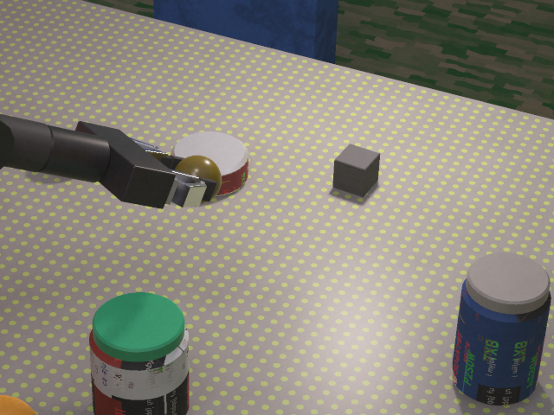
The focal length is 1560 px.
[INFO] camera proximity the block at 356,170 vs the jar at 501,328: The jar
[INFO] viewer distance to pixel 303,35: 3.39 m
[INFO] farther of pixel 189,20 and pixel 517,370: Pixel 189,20
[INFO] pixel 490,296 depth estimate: 1.37 m
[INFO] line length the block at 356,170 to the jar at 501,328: 0.36 m
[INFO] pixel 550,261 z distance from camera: 1.62 m
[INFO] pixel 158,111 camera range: 1.83 m
